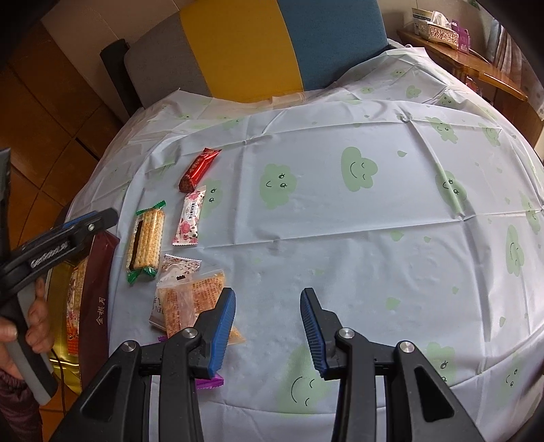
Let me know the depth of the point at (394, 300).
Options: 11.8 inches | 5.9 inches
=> 5.9 inches
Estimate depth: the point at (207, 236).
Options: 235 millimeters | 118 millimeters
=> 235 millimeters
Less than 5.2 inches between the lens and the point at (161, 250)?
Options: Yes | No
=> No
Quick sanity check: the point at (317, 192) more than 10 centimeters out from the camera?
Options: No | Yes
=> Yes
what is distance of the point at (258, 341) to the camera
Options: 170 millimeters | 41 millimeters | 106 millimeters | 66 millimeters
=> 170 millimeters
